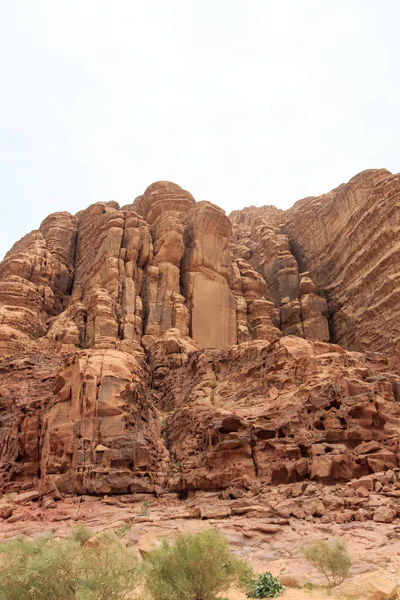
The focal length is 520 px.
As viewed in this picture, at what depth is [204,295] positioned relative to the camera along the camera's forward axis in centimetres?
4653

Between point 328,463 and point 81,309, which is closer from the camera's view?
point 328,463

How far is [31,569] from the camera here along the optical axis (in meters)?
7.33

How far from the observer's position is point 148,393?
28.4m

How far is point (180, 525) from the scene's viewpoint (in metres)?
15.2

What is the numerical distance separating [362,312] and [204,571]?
4328 cm

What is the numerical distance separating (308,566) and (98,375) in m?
14.4

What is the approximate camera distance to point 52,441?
2250 cm

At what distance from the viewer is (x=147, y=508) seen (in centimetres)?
1916

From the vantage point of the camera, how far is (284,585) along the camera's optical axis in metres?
10.3

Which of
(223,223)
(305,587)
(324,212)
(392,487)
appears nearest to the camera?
(305,587)

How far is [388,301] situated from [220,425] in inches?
1122

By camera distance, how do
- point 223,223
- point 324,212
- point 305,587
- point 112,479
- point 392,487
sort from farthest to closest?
point 324,212 → point 223,223 → point 112,479 → point 392,487 → point 305,587

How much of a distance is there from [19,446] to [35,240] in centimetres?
3379

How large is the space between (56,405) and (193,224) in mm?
29595

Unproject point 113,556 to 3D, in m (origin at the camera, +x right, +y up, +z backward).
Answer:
(-1.29, -3.82, -7.77)

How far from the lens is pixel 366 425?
66.5 ft

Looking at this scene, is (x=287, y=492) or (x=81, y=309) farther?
(x=81, y=309)

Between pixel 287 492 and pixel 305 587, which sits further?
pixel 287 492

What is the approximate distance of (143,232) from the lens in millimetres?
48469

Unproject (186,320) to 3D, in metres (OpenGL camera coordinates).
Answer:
(-1.11, -1.69, -43.12)

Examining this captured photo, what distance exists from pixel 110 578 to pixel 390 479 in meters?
12.9

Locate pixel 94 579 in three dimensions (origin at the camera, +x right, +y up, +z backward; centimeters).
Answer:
(-147, -391, -730)
